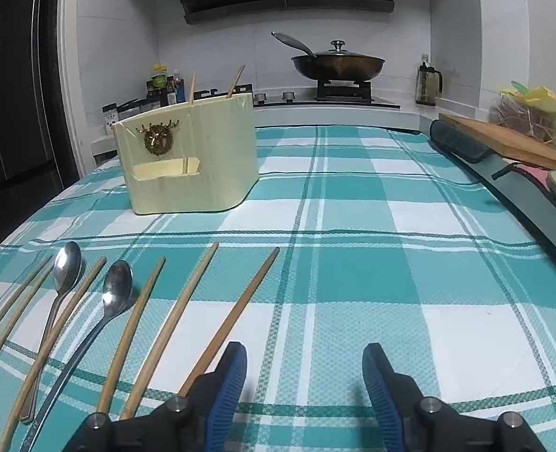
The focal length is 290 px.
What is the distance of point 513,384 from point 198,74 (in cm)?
148.9

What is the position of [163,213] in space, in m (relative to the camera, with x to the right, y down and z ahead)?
(-0.144, -0.020, 0.346)

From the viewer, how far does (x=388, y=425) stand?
0.228 ft

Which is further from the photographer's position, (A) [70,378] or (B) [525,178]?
(B) [525,178]

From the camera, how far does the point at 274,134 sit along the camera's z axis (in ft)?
2.175

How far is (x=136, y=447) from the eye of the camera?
0.056m

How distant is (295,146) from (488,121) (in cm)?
65.4

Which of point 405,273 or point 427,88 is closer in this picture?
point 405,273

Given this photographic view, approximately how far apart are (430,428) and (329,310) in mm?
125

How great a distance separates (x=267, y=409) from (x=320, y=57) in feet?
3.033

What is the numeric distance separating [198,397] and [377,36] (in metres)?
1.393

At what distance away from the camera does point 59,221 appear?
0.389 metres

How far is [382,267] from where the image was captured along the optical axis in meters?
0.215

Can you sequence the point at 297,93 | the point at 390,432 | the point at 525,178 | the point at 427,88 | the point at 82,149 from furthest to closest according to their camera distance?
the point at 297,93 > the point at 427,88 > the point at 82,149 > the point at 525,178 > the point at 390,432

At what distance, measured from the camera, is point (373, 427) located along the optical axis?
4.25 inches

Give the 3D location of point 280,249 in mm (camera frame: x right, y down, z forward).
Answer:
(2, 20, 251)

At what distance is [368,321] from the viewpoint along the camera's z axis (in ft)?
0.553

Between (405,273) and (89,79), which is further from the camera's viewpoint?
(89,79)

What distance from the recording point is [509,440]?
0.136 ft

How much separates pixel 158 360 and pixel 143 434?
103mm

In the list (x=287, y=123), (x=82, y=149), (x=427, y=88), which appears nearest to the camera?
(x=287, y=123)

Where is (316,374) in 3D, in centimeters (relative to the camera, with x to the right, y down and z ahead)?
(2.0, 8.0, 14.0)

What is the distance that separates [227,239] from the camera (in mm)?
274
